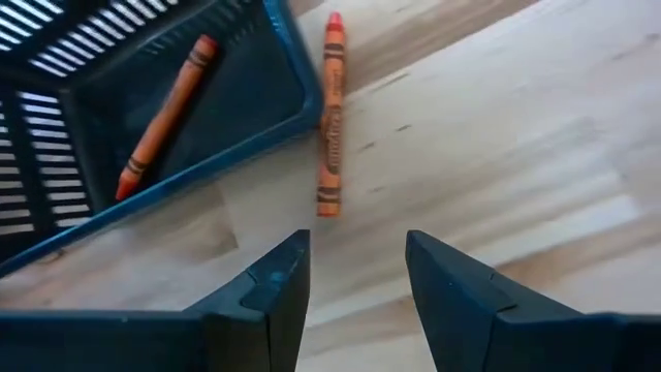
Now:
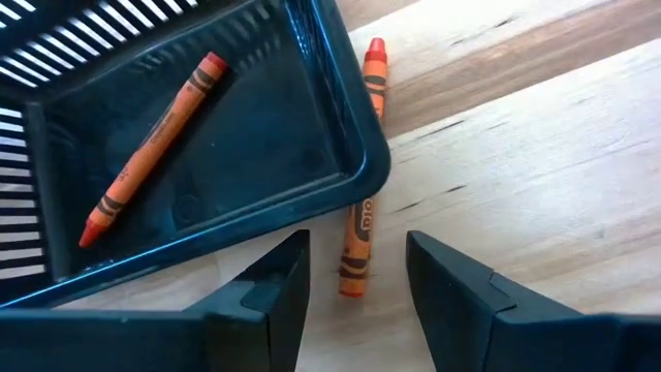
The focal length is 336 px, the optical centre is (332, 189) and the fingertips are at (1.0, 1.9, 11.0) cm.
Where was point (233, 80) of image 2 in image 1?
[224, 55]
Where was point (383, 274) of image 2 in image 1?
[353, 198]
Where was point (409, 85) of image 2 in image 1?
[364, 48]
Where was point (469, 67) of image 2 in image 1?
[410, 29]
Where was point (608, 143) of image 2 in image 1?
[521, 81]
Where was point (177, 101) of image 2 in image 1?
[180, 78]
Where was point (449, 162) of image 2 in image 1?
[400, 108]
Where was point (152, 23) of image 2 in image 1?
[154, 14]
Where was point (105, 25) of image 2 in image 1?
[117, 20]
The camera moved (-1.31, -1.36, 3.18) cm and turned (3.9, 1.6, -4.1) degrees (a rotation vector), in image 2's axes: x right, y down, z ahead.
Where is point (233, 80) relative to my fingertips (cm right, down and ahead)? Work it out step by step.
In image 1: (224, 55)
Lens distortion: small
Without the rotation = (224, 55) rotated by (-3.9, -1.6, 4.1) degrees = (225, 72)
Shift in x = 225 - 233 = -8 px, too small to triangulate
Depth by eye ≈ 13.1 cm
Right of the camera = (x - centre x) × depth / focal length = (233 - 332) × 13.1 / 336 = -3.9 cm
Down from the camera = (y - centre y) × depth / focal length = (80 - 189) × 13.1 / 336 = -4.2 cm
Offset = (right, down, depth) - fingertips = (-3.9, -4.2, 13.1) - (1.0, 1.9, 11.0) = (-4.9, -6.1, 2.1) cm
Between the fingers? no
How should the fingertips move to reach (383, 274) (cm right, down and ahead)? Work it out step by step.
In image 1: (353, 198)
Lens distortion: small
Without the rotation = (353, 198) rotated by (-3.9, -1.6, 4.1) degrees = (342, 222)
Shift in y = 222 - 274 = -52 px
Pixels from centre = 222 - 189 = 33 px
Depth = (focal length × move down - pixels from centre × move ahead) / shift = (336 × (-1.36) - 33 × 3.18) / (-52) = (-456.96 - 104.94) / (-52) = -561.9 / (-52) = 10.8 cm
Right of the camera = (x - centre x) × depth / focal length = (383 - 332) × 10.8 / 336 = 1.6 cm
Down from the camera = (y - centre y) × depth / focal length = (274 - 189) × 10.8 / 336 = 2.7 cm
Offset = (right, down, depth) - fingertips = (1.6, 2.7, 10.8) - (1.0, 1.9, 11.0) = (0.6, 0.8, -0.2) cm
Between the fingers? yes
